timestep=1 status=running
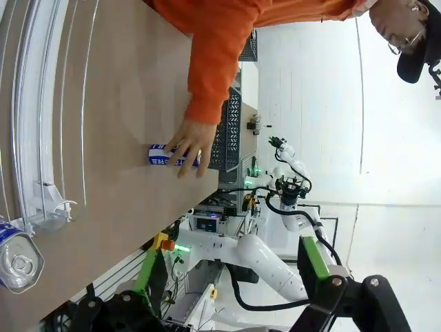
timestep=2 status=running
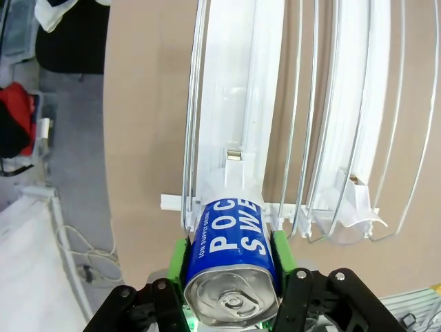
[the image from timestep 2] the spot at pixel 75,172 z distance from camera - 3.9 feet
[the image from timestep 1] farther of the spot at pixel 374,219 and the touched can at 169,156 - the spot at pixel 374,219
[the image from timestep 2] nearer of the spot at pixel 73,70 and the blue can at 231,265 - the blue can at 231,265
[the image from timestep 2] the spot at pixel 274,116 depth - 0.7 feet
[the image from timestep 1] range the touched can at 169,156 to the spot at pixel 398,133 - 14.6 feet
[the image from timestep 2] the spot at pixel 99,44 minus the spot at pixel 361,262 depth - 1.1 feet
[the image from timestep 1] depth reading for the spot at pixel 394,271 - 12.7 feet
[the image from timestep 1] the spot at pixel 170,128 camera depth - 2.3 feet
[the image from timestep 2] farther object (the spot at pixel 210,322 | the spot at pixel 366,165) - the spot at pixel 366,165
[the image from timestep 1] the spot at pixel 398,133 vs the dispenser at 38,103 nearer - the dispenser at 38,103
